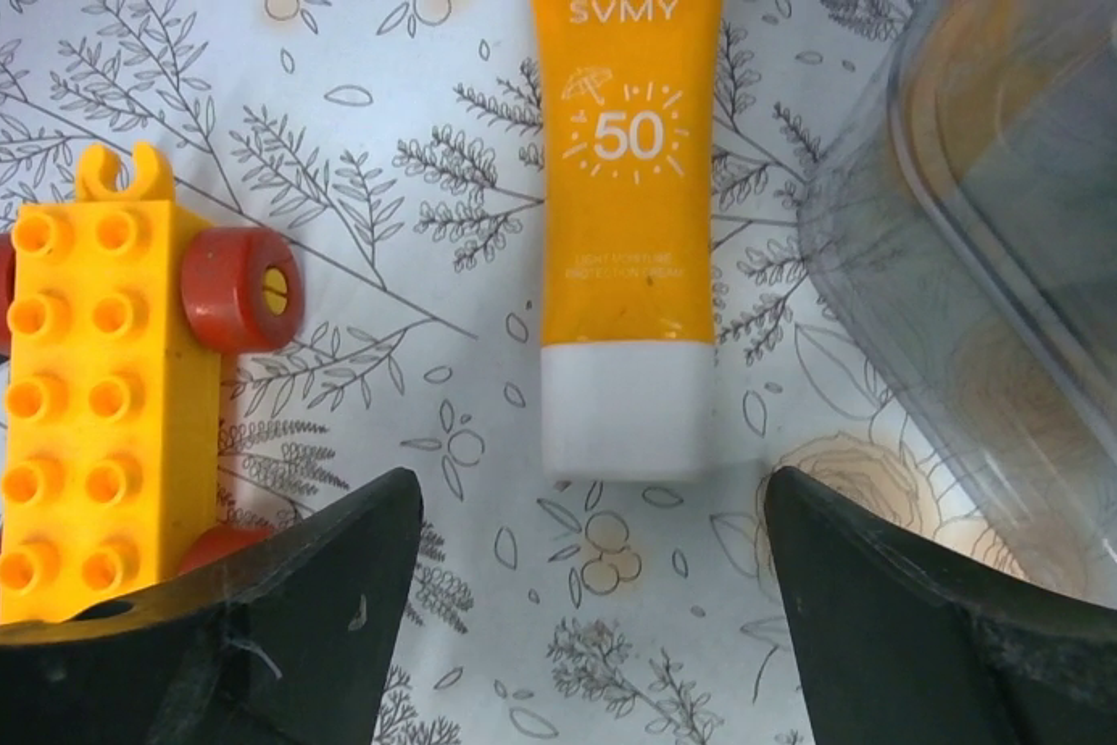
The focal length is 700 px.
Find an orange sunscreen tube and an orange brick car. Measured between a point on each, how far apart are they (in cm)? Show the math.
Orange sunscreen tube: at (629, 242), depth: about 13.7 cm
Orange brick car: at (86, 436), depth: about 13.3 cm
Difference in the image plane: about 11.2 cm
Depth difference = 13.7 - 13.3 = 0.4 cm
Total distance = sqrt(difference in the image plane^2 + depth difference^2) = sqrt(11.2^2 + 0.4^2) = 11.2 cm
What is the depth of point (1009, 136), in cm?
15.4
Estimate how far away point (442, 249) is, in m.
0.160
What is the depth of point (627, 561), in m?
0.154
